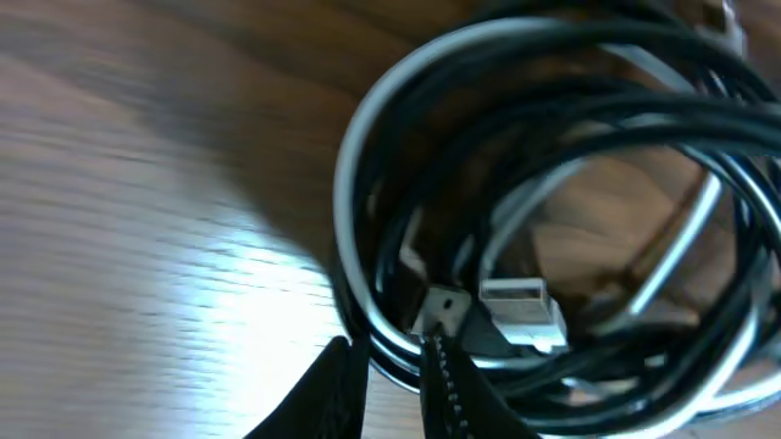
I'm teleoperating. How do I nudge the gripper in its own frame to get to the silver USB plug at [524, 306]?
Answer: 3.3 centimetres to the right, 1.0 centimetres up and 0.8 centimetres forward to reach the silver USB plug at [524, 306].
